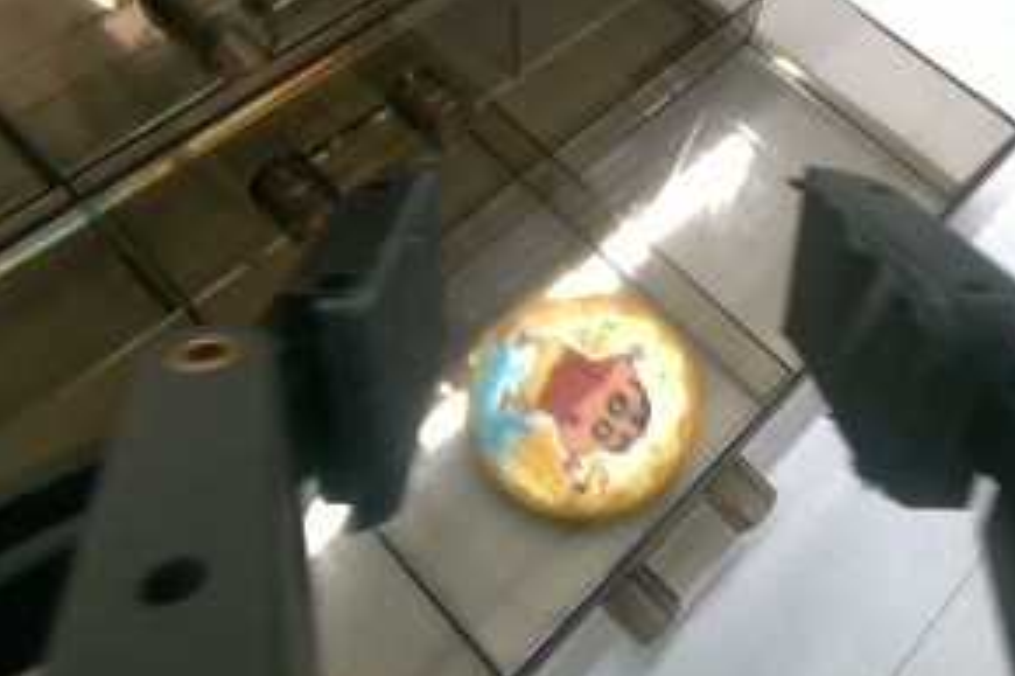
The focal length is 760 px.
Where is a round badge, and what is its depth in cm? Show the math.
Position in the image: (586, 401)
Opposite edges: (470, 408), (694, 408)
Size in the image = 694 - 470 = 224 px
True size ≈ 4.4 cm
Distance from the camera = focal length × true size / size in the image = 760 × 4.4 / 224 = 14.9 cm
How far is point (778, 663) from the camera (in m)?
0.134
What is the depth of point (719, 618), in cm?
13.6
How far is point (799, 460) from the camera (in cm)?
15.1
